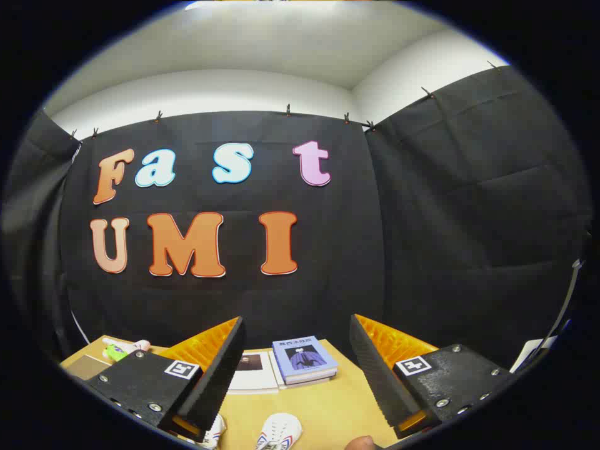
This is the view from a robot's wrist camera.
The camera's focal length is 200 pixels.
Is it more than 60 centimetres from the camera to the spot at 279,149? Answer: Yes.
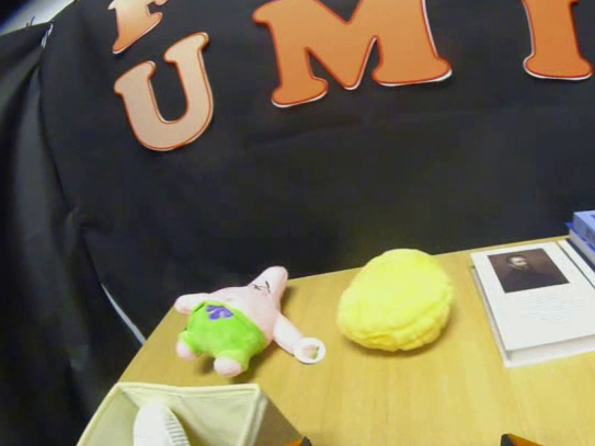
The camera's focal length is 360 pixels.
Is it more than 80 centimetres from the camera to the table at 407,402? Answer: No.
